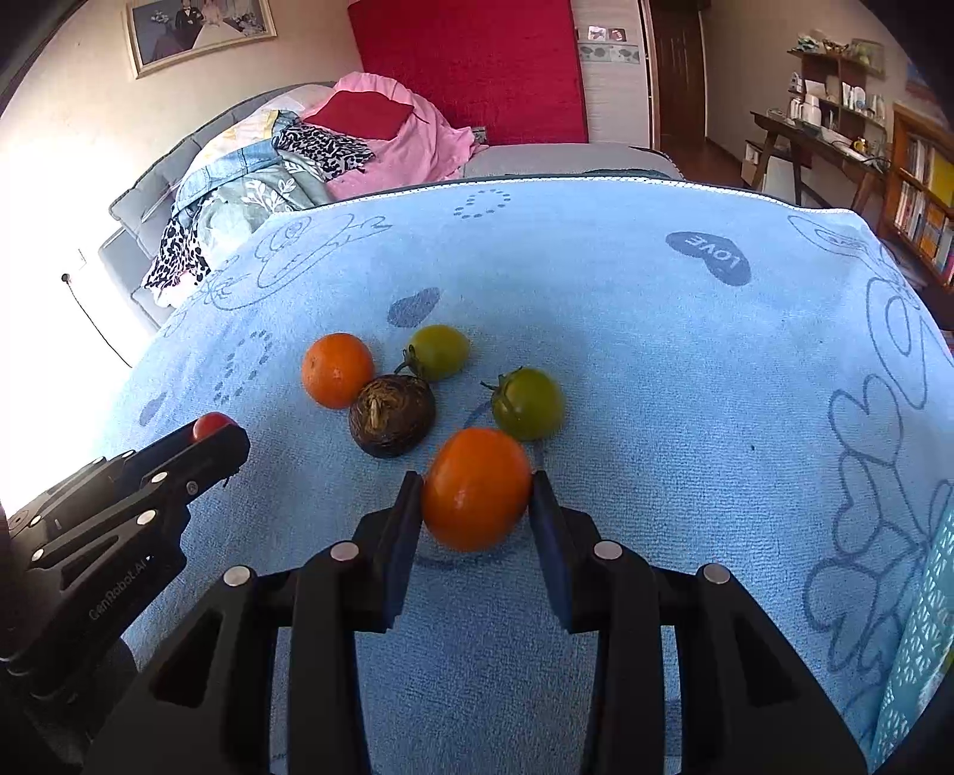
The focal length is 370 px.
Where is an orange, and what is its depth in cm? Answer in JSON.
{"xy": [475, 496], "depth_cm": 10.6}
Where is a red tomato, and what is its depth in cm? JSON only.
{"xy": [213, 421], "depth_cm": 13.7}
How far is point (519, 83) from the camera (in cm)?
202.6
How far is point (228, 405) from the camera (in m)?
0.203
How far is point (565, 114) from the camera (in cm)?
214.8
